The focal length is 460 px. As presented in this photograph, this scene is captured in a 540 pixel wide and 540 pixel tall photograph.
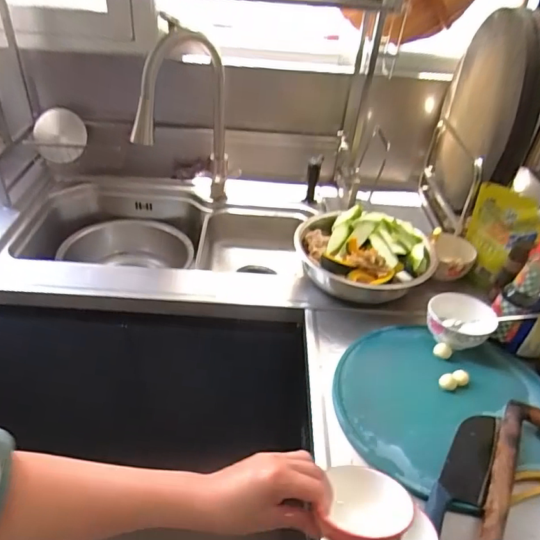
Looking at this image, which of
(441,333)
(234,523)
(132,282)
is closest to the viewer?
(234,523)

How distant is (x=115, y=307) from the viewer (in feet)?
2.95

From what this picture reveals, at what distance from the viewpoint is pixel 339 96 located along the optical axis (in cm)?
128.4

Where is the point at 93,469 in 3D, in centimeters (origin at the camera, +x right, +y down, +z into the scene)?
(-16.6, 18.8, 40.7)

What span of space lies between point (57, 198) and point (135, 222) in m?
0.21

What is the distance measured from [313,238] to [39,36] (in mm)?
834

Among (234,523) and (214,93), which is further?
(214,93)

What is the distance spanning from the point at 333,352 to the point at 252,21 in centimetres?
80.4

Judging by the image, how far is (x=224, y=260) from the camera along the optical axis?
4.311 ft

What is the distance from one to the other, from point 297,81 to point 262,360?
70.6 centimetres

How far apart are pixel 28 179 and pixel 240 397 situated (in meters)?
0.80

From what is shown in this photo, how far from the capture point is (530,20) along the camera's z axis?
2.954 ft

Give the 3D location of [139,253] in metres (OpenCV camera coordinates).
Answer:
(-0.373, -0.040, 1.313)

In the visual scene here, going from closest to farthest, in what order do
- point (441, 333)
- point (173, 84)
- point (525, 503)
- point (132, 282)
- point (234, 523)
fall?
1. point (234, 523)
2. point (525, 503)
3. point (441, 333)
4. point (132, 282)
5. point (173, 84)

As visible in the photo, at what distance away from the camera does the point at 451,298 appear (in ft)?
2.83

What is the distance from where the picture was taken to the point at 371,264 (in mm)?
886

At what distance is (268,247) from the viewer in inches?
51.32

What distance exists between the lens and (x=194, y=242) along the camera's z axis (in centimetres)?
131.2

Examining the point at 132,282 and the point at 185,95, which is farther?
the point at 185,95

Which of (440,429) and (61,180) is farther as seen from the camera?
(61,180)

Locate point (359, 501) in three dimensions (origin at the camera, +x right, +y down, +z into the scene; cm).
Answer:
(9.1, 23.6, 45.0)

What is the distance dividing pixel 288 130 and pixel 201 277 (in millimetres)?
533

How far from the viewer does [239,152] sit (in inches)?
53.35
